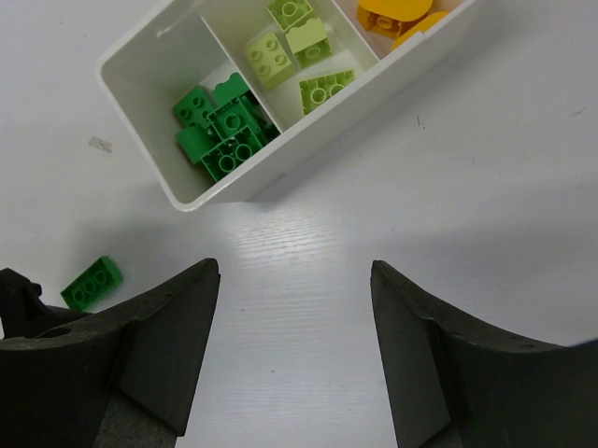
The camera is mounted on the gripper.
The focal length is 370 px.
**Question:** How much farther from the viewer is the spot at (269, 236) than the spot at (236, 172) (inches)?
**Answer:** approximately 3.5 inches

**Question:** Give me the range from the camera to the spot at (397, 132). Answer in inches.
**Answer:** approximately 12.5 inches

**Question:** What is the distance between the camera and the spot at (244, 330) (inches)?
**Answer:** approximately 13.5 inches

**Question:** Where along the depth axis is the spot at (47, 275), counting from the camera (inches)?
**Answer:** approximately 15.5 inches

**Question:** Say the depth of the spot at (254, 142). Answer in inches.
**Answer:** approximately 12.0 inches

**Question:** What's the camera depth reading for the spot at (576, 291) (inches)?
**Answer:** approximately 11.3 inches

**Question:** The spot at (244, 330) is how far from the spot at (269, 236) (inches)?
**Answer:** approximately 3.6 inches

